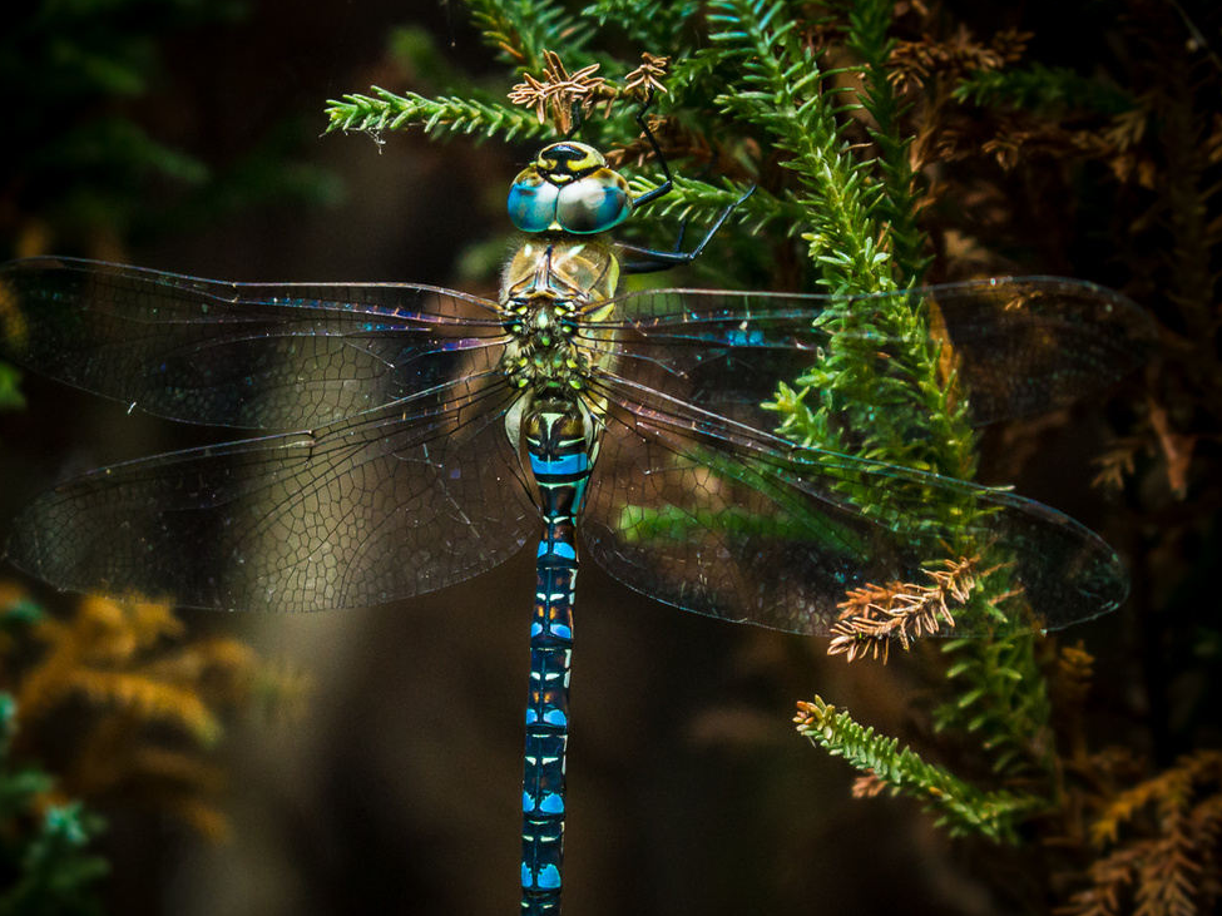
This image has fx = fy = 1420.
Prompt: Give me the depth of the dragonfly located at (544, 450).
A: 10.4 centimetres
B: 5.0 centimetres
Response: A

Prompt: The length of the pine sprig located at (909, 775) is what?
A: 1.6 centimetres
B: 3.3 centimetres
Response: A

